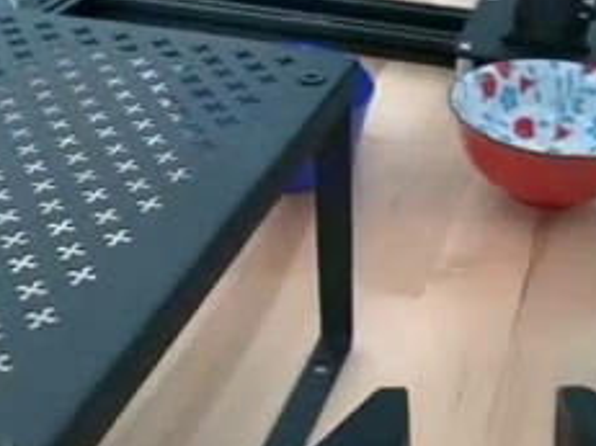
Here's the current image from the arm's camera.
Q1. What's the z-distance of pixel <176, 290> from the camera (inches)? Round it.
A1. The camera is 8in from pixel <176, 290>.

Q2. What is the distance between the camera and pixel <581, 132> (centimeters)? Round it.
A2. Roughly 50cm from the viewpoint.

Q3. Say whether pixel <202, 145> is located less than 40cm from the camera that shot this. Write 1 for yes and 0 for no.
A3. 1

